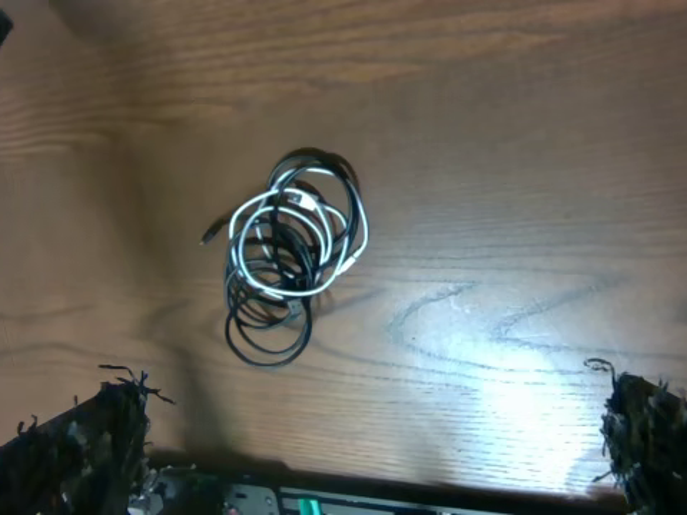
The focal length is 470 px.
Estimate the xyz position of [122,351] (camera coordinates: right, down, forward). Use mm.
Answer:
(-266, 113, 572)

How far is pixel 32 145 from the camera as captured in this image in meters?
0.55

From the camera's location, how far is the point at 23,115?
547mm

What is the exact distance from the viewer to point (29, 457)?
0.208ft

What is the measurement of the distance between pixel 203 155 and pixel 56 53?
21.2 cm

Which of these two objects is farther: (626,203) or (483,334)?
(483,334)

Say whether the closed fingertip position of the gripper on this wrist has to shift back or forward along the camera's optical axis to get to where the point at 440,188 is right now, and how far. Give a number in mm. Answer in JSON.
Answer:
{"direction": "forward", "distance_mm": 287}

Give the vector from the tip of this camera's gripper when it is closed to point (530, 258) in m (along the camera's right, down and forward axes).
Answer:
(0.146, -0.034, 0.272)

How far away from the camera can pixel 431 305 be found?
0.41 meters

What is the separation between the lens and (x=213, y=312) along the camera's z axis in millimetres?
504

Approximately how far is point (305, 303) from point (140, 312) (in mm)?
226

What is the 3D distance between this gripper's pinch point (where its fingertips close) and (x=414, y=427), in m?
0.38

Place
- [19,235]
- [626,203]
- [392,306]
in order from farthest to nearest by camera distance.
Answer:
[19,235] > [392,306] > [626,203]

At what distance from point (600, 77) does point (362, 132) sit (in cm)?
18.5

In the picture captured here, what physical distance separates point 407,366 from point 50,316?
1.541 ft

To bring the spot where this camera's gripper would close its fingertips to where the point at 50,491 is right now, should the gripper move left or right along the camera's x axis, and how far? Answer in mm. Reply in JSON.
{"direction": "left", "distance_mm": 46}

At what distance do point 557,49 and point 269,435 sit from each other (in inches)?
18.08

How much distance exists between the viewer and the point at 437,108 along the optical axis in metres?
0.37

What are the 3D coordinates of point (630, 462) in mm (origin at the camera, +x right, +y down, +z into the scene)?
(57, 40, 88)

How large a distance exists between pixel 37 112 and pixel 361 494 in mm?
549

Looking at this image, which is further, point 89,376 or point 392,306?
point 89,376

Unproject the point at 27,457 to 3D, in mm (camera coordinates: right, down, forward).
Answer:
(-42, 27, 64)

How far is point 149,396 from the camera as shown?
0.57 metres

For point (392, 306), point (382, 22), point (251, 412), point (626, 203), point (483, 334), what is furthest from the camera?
point (251, 412)

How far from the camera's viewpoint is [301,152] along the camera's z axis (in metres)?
0.42

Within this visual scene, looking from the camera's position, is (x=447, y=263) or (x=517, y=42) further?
(x=447, y=263)

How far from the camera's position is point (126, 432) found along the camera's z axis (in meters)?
0.09
